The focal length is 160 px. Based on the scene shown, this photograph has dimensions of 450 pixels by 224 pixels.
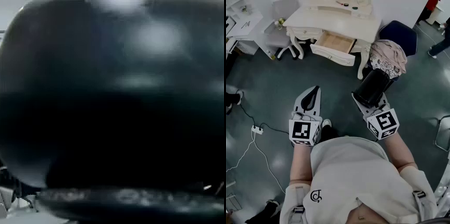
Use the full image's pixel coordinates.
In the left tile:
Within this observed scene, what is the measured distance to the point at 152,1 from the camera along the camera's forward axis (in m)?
0.063

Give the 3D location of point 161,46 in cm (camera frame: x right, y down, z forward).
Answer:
(1.9, -2.7, 5.9)

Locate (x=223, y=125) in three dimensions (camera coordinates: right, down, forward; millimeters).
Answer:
(47, 6, 56)

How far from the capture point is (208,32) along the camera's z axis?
5.6cm

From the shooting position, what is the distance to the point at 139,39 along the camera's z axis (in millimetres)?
62

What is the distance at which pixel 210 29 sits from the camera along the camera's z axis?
2.21 inches

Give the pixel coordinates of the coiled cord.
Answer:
(188, 208)

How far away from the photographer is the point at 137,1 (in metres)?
0.064

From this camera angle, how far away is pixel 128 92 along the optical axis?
0.200 ft

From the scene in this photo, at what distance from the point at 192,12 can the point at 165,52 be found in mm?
26

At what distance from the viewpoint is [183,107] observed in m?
0.057

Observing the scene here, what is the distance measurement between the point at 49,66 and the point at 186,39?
59mm

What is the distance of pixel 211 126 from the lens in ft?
0.187

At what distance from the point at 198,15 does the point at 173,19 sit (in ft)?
0.041
